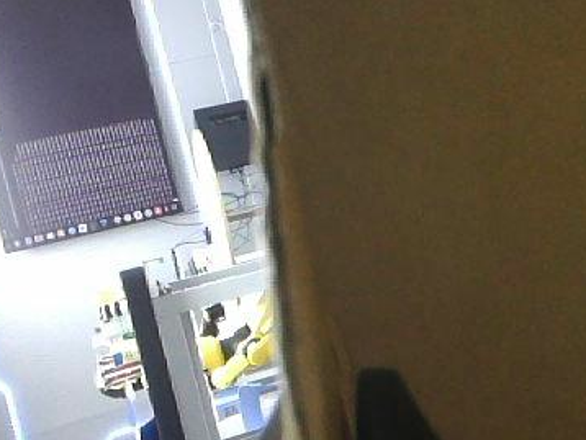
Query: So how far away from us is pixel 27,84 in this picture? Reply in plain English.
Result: From the lens, pixel 27,84 is about 5.20 m away.
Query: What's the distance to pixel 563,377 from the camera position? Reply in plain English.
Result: The depth of pixel 563,377 is 0.15 m.
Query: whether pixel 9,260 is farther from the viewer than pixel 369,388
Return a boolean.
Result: true
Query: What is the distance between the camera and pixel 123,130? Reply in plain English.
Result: The camera is separated from pixel 123,130 by 5.28 m.
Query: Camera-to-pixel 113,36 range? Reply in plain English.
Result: The distance between the lens and pixel 113,36 is 5.27 m.
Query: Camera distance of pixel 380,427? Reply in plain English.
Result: From the lens, pixel 380,427 is about 0.10 m away.
